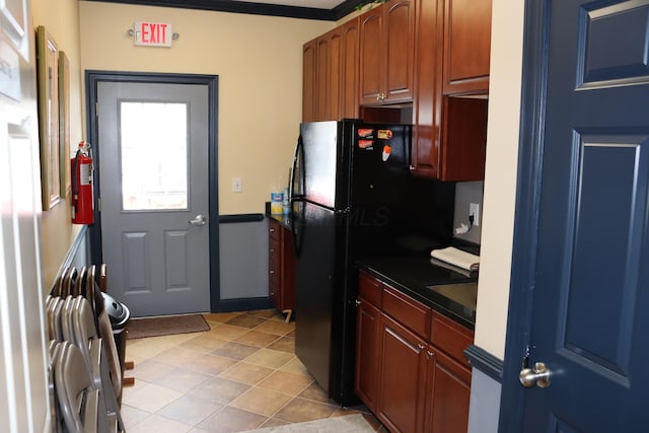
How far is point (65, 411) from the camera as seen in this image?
50.6 inches

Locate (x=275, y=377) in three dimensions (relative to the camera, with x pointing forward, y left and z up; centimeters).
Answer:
(374, 33, -107)

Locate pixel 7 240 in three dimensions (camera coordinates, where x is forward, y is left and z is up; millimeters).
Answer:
(671, 377, -29)

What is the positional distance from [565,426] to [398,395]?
4.37 ft

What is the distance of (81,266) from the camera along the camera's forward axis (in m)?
3.85

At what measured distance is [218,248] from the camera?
4.94 metres

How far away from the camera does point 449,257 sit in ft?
10.2

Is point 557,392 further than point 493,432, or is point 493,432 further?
point 493,432

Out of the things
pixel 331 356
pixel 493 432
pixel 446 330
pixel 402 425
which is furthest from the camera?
pixel 331 356

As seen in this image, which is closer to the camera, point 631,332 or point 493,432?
point 631,332

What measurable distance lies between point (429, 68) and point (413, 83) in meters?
0.19

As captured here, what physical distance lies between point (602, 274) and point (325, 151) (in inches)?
81.4

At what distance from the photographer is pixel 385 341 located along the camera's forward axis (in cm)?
292

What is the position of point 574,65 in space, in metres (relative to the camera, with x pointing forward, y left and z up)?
(1.46, -0.65, 0.39)

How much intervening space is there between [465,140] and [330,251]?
973 millimetres

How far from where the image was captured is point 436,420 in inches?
97.4

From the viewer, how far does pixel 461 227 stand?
11.0 ft

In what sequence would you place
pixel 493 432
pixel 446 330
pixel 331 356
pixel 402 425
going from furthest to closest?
pixel 331 356, pixel 402 425, pixel 446 330, pixel 493 432

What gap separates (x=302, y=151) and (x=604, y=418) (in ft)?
8.65

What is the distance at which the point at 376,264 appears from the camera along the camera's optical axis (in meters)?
3.11

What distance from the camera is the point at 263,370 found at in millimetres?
3850

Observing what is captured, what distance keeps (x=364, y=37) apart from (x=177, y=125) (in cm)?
187
